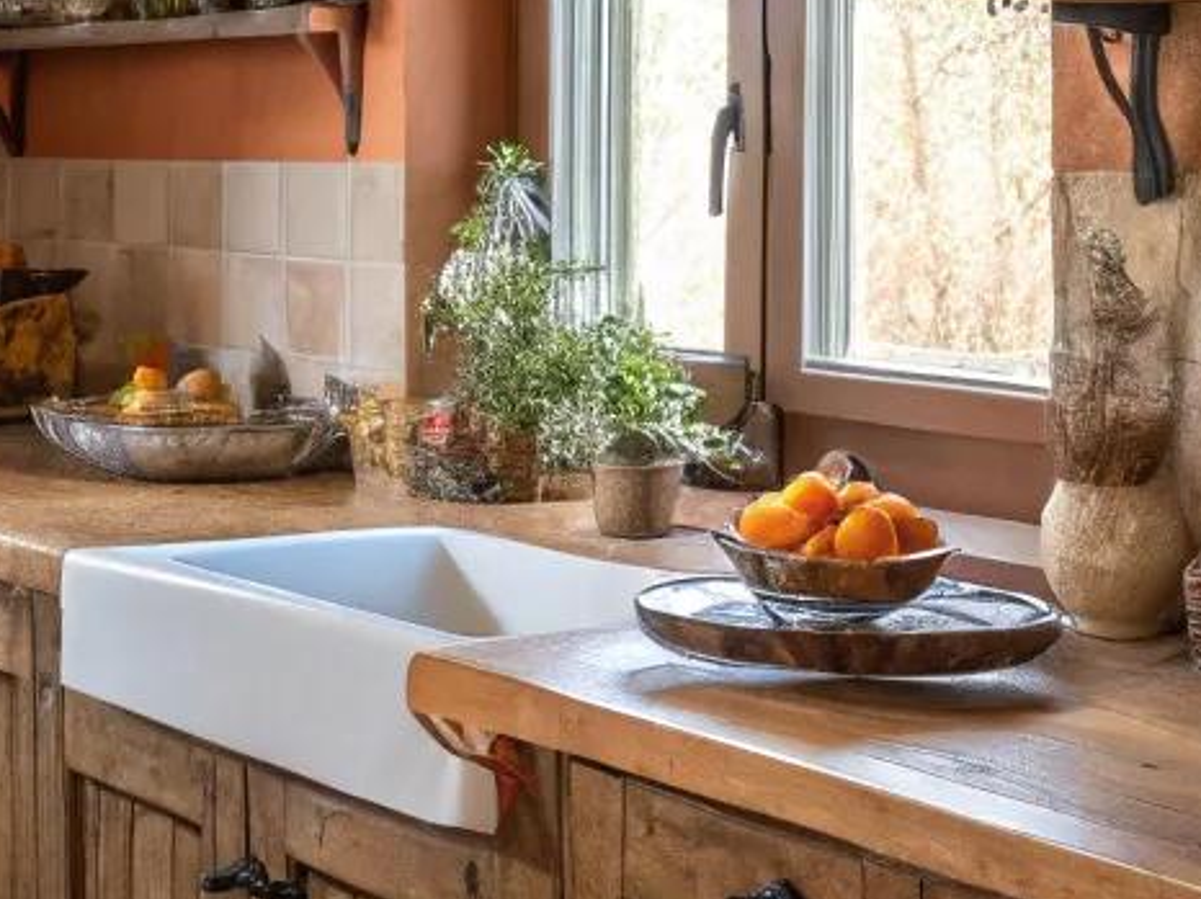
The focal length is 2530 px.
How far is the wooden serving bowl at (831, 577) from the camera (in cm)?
200.8
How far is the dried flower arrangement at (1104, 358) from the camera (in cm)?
213.3
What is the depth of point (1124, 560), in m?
2.10
